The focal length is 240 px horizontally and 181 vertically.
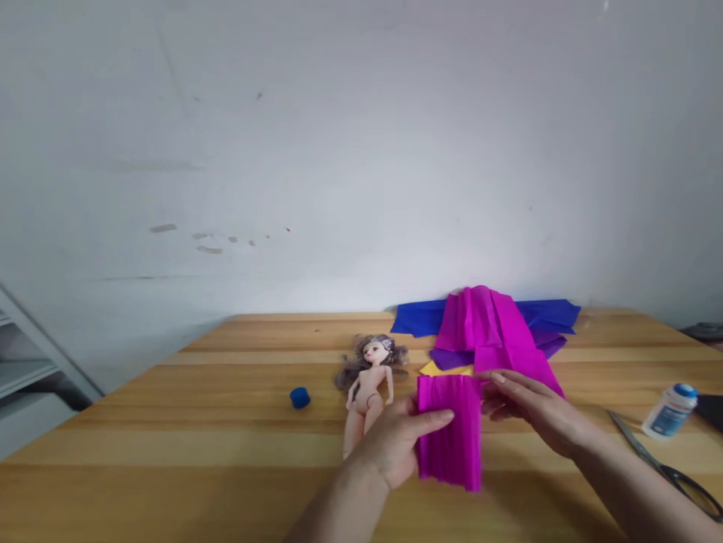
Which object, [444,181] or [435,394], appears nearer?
[435,394]

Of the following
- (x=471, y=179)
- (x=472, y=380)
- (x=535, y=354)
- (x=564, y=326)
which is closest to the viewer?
(x=472, y=380)

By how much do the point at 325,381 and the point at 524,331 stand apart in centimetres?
45.1

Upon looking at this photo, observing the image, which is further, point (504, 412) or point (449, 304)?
point (449, 304)

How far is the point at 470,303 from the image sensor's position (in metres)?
0.589

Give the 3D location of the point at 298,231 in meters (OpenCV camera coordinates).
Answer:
(-0.161, -0.140, 0.678)

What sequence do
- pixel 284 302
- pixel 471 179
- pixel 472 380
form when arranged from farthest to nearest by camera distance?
pixel 284 302, pixel 471 179, pixel 472 380

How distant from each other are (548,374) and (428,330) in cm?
27.5

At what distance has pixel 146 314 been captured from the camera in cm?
94.5

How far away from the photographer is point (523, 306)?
55.2cm

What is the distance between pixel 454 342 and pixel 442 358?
2.26 inches

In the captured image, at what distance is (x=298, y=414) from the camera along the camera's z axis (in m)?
0.422

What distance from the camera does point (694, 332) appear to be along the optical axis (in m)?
0.434

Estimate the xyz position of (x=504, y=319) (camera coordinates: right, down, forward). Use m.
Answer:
(0.345, 0.156, 0.516)

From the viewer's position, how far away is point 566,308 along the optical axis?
1.688ft

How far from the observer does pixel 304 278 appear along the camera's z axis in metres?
0.740

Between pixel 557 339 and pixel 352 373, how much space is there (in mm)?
457

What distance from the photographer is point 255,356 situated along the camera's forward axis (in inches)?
23.32

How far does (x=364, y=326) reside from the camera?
66.3 cm

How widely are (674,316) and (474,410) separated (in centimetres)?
110.9

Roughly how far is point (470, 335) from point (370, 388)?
25.8 centimetres

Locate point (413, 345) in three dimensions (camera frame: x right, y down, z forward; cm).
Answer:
(12.3, 22.9, 53.9)
